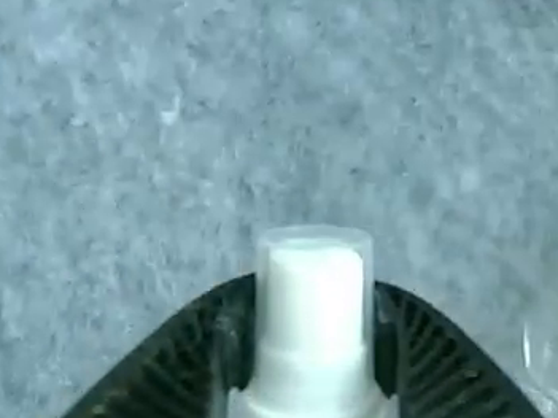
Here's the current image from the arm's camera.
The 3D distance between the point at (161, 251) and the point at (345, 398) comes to 96mm.
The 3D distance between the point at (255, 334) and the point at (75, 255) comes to 98mm.
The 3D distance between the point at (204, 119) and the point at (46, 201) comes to 48mm.
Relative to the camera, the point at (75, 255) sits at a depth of 204mm.
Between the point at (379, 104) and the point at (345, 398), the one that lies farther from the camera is the point at (379, 104).
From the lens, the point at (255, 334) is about 121mm away.
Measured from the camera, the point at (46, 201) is 205mm away.
